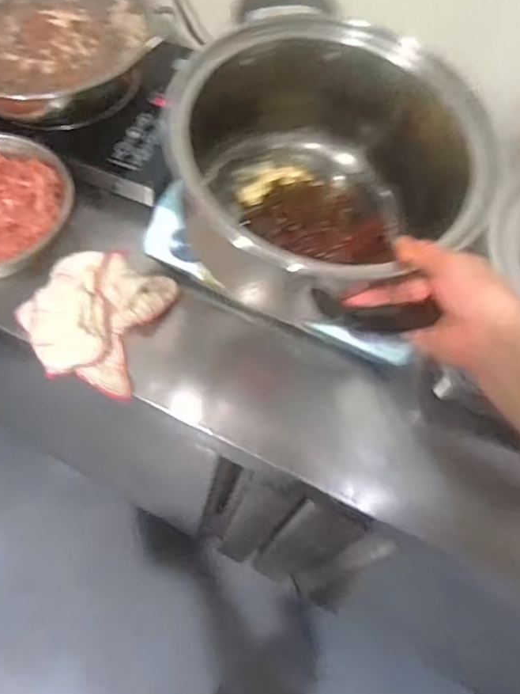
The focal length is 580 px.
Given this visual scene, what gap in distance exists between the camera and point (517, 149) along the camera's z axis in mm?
915

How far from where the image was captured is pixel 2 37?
713mm

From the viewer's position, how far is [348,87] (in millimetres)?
590

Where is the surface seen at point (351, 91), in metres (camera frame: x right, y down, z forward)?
(0.082, -0.259, 0.592)

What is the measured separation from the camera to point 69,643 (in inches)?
48.80

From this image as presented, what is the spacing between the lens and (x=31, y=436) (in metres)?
1.31

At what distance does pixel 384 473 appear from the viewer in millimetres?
662

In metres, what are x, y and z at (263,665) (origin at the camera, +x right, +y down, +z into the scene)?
(-0.016, 0.651, 1.259)

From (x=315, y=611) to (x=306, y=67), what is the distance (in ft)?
3.45

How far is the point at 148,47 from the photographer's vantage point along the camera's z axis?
706 mm

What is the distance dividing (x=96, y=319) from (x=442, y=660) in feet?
3.38

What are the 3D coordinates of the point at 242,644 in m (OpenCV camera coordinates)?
(-0.060, 0.617, 1.266)

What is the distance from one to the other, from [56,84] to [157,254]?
268 millimetres

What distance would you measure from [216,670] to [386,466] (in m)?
0.83

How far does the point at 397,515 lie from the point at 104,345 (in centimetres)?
35.9

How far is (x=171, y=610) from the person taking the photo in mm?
1287

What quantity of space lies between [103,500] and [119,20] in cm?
99.3

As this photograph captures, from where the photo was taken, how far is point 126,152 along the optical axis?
722mm
